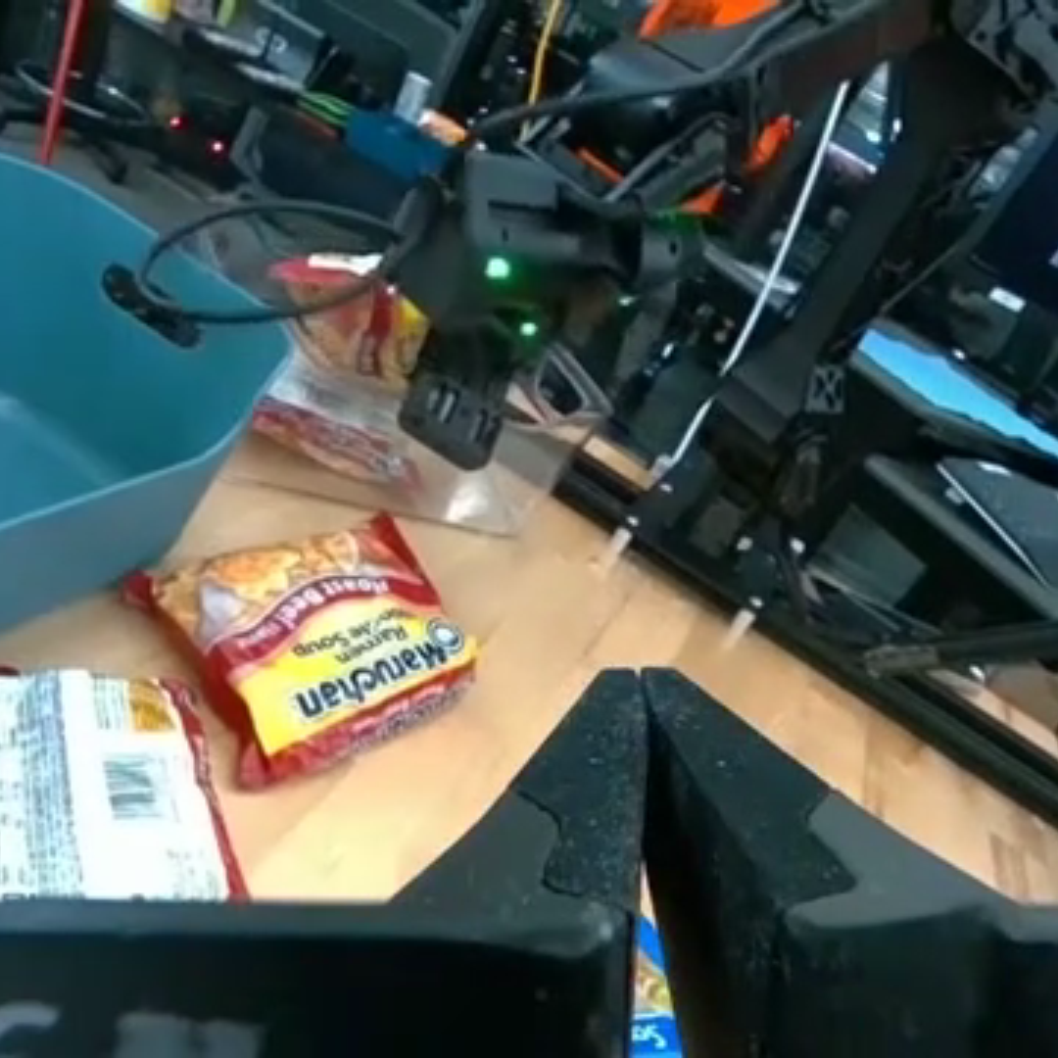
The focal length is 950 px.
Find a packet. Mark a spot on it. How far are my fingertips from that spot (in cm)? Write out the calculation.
Where the fingertips would meet: pixel (632, 706), depth ≈ 11.0 cm
Packet: pixel (310, 627), depth ≈ 41.3 cm
Ahead = object depth - fingertip depth = 41.3 - 11.0 = 30.3 cm
Right of the fingertips ≈ -11.2 cm
Down from the fingertips ≈ 1.9 cm
Total distance = sqrt(ahead^2 + right^2 + down^2) = sqrt(30.3^2 + (-11.2)^2 + 1.9^2) = 32.4 cm
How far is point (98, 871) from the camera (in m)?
0.27
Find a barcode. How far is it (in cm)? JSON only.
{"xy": [133, 774], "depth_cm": 30.7}
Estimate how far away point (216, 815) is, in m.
0.31
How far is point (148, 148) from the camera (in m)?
3.52
